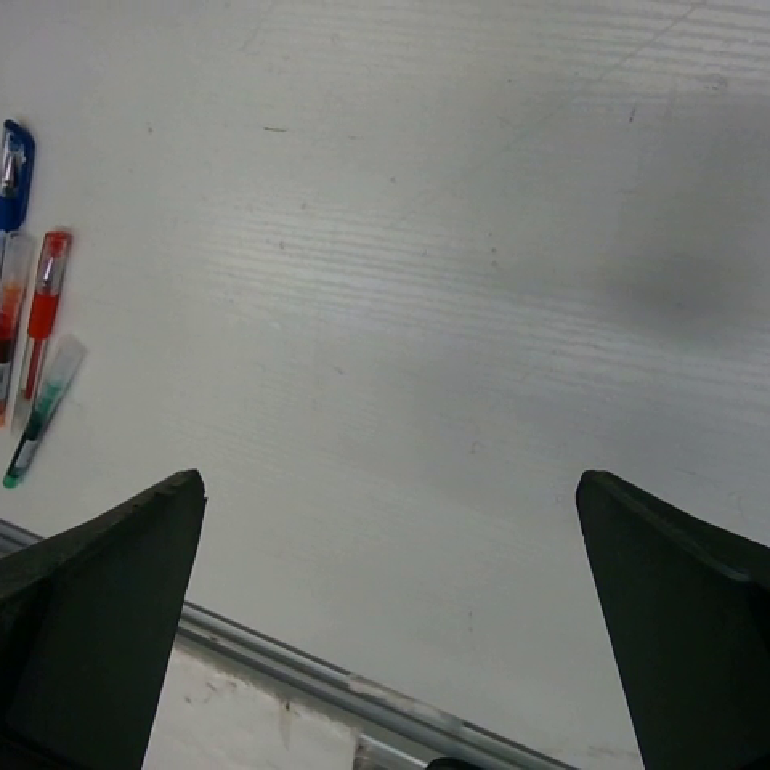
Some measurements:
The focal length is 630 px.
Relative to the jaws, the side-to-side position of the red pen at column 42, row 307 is 18 centimetres left.
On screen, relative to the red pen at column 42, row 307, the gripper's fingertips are lower.
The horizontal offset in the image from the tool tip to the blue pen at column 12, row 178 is 18 centimetres left.
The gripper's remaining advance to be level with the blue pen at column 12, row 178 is 19 centimetres.
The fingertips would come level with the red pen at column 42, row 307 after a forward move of 17 centimetres.
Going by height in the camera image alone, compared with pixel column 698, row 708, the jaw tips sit higher.
